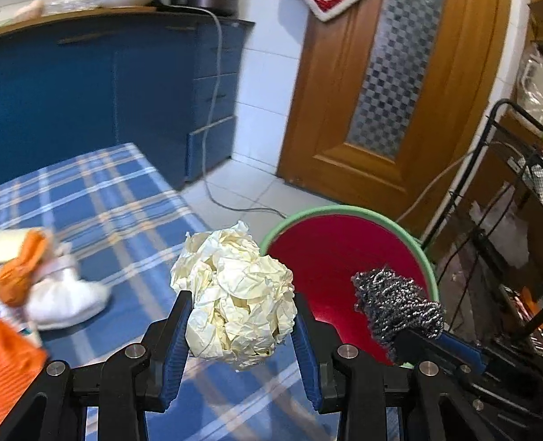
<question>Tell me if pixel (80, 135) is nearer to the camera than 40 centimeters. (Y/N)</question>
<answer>N.</answer>
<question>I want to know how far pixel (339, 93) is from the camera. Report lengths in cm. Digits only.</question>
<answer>109.1</answer>
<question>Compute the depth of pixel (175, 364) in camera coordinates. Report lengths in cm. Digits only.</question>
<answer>7.7</answer>
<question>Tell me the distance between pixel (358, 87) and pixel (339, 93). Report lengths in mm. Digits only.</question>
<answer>93</answer>
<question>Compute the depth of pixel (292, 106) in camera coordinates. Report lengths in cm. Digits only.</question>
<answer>121.8</answer>
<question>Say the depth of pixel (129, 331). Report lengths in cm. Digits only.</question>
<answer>17.8</answer>
